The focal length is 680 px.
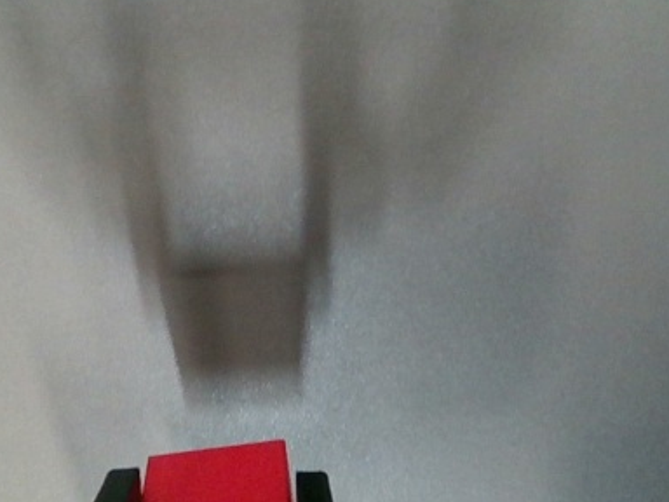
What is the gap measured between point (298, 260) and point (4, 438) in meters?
0.112

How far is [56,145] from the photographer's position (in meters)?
0.162

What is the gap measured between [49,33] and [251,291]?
0.083 m

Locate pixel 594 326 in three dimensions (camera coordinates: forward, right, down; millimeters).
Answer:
(200, 74, 22)

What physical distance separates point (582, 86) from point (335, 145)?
60 mm

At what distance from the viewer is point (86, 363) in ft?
0.630

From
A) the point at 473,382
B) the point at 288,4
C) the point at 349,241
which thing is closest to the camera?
the point at 288,4

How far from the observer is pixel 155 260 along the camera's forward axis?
17.9 centimetres

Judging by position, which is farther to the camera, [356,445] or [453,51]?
[356,445]

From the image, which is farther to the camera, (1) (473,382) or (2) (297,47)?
(1) (473,382)

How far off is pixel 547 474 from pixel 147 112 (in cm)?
17.0

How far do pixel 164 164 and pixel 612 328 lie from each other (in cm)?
13.4

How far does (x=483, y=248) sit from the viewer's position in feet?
0.609

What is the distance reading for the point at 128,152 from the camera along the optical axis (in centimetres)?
16.4

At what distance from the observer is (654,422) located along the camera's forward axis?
219 millimetres

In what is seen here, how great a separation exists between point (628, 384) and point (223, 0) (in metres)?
0.160

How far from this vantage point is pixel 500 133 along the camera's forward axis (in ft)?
0.561

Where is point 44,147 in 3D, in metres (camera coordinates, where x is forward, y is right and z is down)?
(0.162, -0.072, -0.026)

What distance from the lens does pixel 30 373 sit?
19.2cm

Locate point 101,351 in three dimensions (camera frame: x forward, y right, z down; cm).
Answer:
(19.0, -6.8, 2.9)

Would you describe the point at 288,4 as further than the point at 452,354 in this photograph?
No

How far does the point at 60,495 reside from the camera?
0.706 feet

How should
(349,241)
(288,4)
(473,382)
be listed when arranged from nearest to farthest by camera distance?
(288,4)
(349,241)
(473,382)
